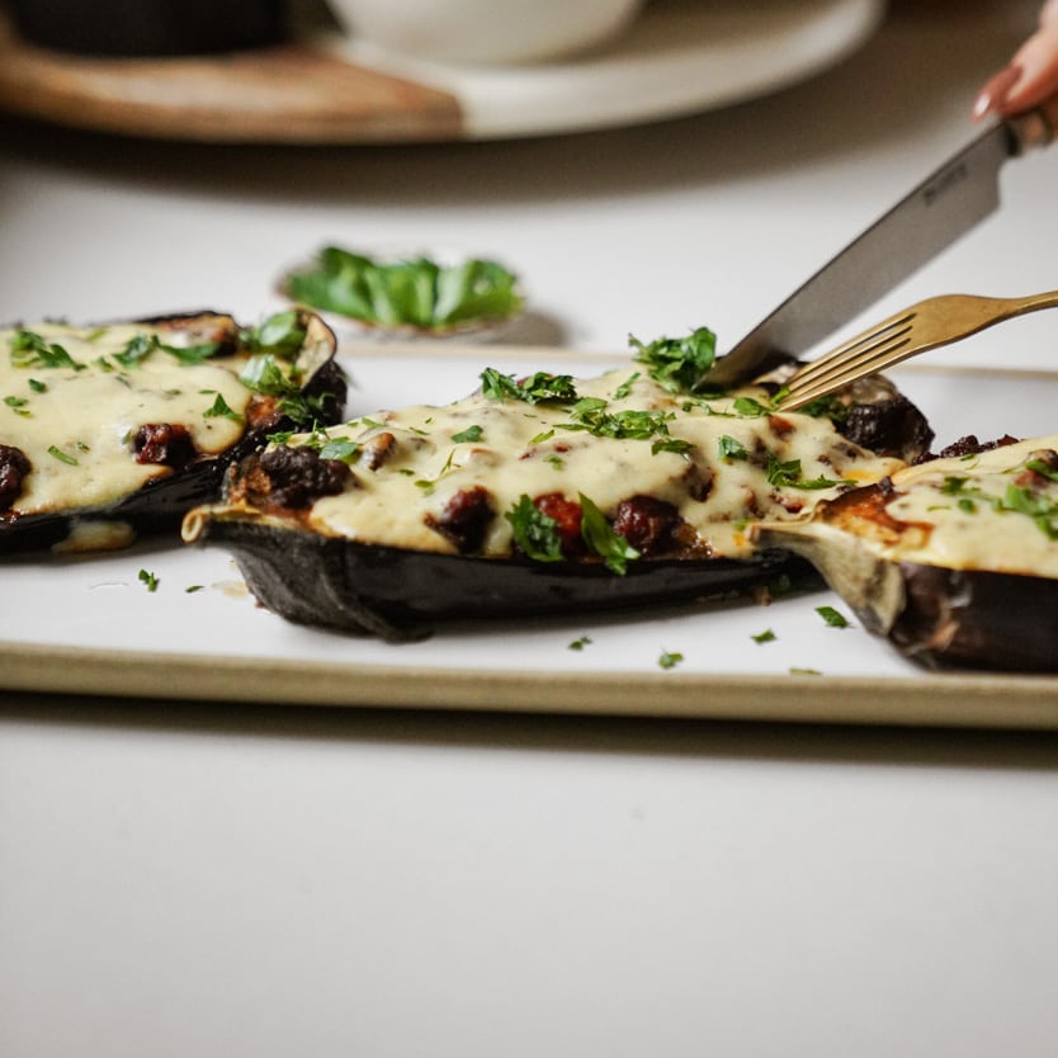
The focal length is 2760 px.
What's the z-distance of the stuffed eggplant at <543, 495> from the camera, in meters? About 0.585 meters.
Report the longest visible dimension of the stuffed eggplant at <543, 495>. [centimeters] I'd put the stuffed eggplant at <543, 495> at 15.9 centimeters.
